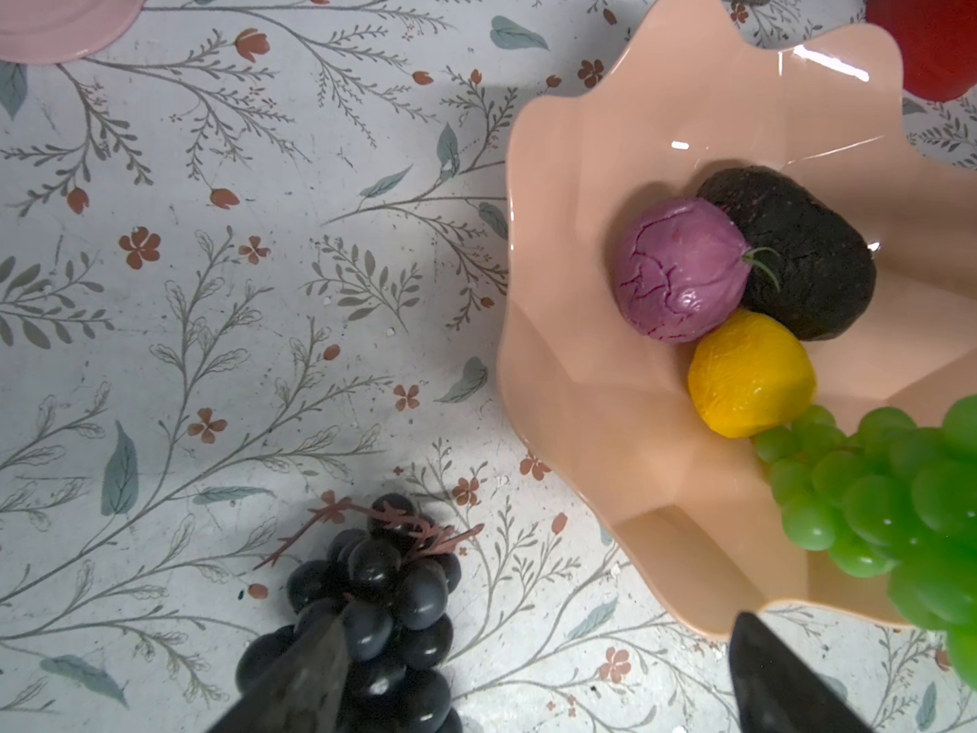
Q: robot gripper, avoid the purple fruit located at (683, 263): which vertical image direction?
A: Down
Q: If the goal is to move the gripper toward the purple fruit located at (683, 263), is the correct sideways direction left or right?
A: Right
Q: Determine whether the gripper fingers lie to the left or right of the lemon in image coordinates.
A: Left
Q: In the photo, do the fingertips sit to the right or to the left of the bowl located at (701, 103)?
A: Left
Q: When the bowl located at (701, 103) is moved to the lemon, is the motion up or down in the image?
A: Down
